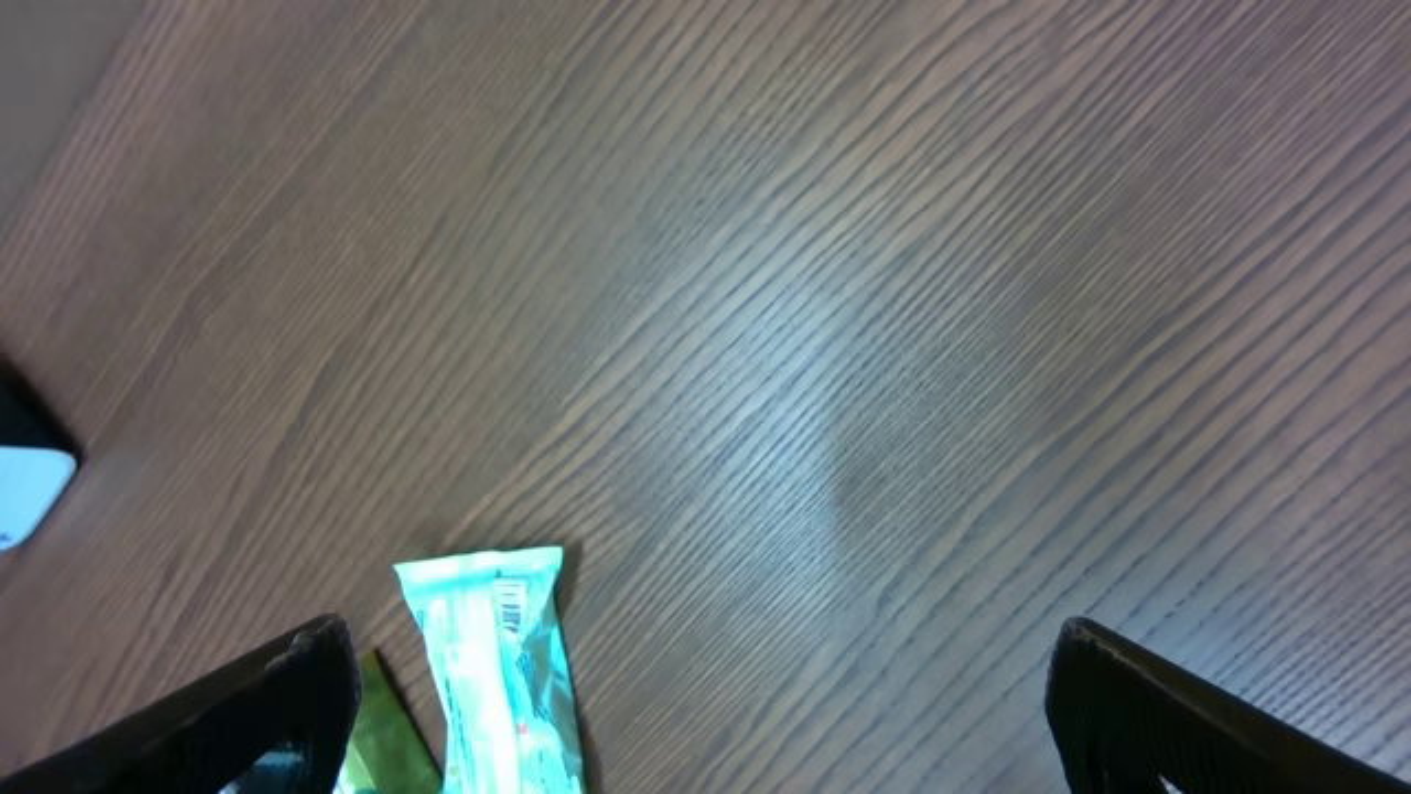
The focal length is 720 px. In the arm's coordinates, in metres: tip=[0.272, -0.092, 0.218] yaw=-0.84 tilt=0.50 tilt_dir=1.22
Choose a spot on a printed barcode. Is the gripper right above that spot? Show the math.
Printed barcode: pixel (508, 585)
Going straight down, the gripper lands at: (832, 477)
Offset right in the picture ≈ -0.145 m
Offset up in the picture ≈ -0.053 m
Picture right, in the arm's axes = (cos(yaw), sin(yaw)) = (cos(-0.84), sin(-0.84)) = (0.667, -0.745)
Picture up, in the arm's axes = (-sin(yaw), cos(yaw)) = (0.745, 0.667)
Move = offset right × picture right + offset up × picture up = -0.145 × (0.667, -0.745) + (-0.053) × (0.745, 0.667) = (-0.136, 0.073) m
Target = tip + move = (0.272, -0.092) + (-0.136, 0.073) = (0.136, -0.019) m
Distance to move = √((-0.136)² + 0.073²) = 0.154 m
Lined up (within 0.02 m)? 0.154 ≥ 0.02, so no
